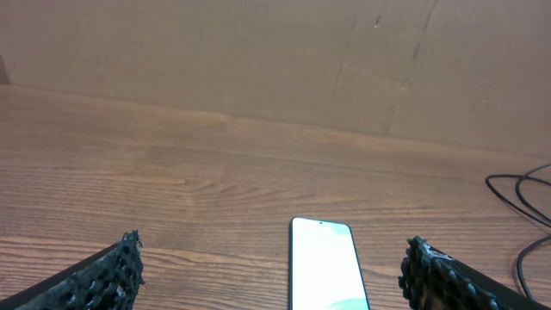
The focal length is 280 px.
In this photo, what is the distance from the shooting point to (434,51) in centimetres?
56.7

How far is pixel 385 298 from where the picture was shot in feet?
0.916

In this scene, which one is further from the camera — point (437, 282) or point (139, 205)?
point (139, 205)

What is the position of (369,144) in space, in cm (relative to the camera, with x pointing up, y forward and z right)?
(2.4, 59.6, 19.9)

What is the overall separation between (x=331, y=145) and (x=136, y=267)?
0.500m

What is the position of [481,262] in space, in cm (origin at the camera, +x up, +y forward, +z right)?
(-13.2, 34.3, 25.4)

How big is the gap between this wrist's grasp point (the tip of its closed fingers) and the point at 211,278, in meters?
0.204

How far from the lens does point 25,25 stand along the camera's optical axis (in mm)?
522

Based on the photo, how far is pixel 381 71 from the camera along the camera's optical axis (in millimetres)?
586

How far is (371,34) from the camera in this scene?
1.799 feet

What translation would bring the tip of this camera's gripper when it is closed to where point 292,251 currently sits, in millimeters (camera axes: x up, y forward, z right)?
(-72, 212, 18)

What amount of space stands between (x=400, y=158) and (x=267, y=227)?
0.352 meters

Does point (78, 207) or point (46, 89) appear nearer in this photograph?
point (78, 207)

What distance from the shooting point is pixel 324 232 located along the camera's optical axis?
1.115ft

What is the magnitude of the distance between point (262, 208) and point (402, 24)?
1.489ft

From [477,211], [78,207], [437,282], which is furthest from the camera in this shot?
[477,211]

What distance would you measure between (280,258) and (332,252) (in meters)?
0.060

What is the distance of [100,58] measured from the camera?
0.555 meters

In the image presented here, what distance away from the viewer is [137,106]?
22.79 inches

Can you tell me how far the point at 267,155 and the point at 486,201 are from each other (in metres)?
0.380

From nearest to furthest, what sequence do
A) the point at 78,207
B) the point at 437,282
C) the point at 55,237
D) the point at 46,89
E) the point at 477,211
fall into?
the point at 437,282
the point at 55,237
the point at 78,207
the point at 477,211
the point at 46,89

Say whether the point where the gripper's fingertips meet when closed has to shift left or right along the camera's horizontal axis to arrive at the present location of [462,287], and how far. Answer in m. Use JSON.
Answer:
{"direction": "right", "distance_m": 0.047}

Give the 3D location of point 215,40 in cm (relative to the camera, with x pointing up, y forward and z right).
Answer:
(22.4, 54.5, -11.9)

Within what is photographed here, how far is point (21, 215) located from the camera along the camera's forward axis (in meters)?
0.298

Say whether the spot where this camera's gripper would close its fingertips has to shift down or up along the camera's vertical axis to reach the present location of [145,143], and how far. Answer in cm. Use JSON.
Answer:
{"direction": "up", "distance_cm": 5.4}

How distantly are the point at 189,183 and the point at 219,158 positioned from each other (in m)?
0.083

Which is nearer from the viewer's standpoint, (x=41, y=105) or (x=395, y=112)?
(x=41, y=105)
